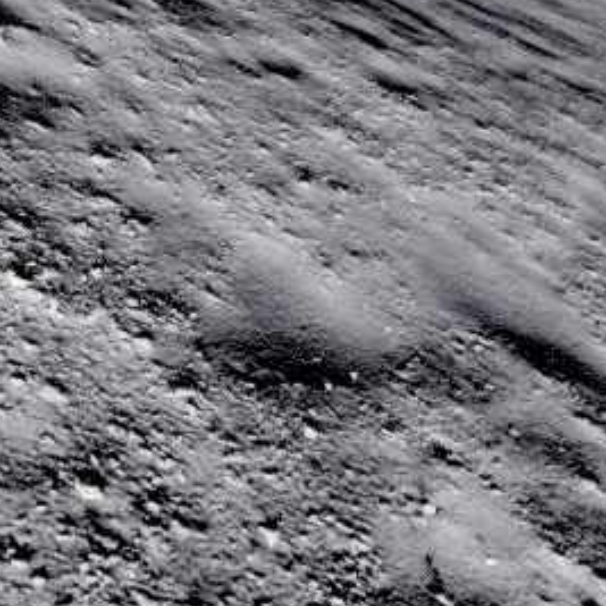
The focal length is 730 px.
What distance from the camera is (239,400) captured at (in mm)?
2896

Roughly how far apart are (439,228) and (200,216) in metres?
1.79

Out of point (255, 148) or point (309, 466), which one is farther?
point (255, 148)

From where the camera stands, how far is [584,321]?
479 centimetres

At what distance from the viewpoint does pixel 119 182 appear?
11.4ft

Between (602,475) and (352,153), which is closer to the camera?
(602,475)

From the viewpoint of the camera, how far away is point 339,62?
624cm

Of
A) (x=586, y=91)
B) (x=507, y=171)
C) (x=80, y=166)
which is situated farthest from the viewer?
(x=586, y=91)

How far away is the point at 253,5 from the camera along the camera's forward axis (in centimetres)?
633

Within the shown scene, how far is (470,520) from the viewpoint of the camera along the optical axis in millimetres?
3089

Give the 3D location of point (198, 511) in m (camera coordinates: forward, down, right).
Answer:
(2.47, 0.66, -0.36)

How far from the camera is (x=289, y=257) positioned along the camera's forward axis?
3741 millimetres

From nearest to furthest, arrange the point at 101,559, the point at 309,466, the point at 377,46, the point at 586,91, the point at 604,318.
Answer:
1. the point at 101,559
2. the point at 309,466
3. the point at 604,318
4. the point at 377,46
5. the point at 586,91

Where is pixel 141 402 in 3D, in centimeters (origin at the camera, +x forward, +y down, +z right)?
(264, 35, -59)

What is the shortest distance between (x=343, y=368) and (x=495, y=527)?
81 cm

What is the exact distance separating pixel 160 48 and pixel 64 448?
3307 mm

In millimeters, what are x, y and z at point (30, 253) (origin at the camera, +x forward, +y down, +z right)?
(2856, -206, -1121)

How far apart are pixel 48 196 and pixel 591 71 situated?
375 inches

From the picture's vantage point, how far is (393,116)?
5868mm

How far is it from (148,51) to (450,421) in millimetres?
3022

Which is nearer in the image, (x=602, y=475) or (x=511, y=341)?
(x=602, y=475)

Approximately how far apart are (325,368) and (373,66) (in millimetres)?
4128

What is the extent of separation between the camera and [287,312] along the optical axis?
135 inches
